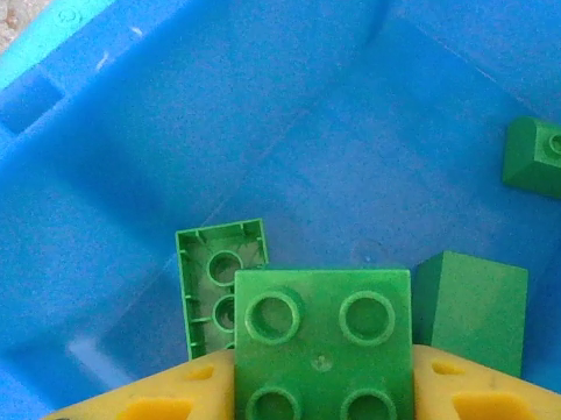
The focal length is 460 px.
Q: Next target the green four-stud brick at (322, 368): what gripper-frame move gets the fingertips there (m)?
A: left: 0.000 metres / up: 0.012 metres / back: 0.011 metres
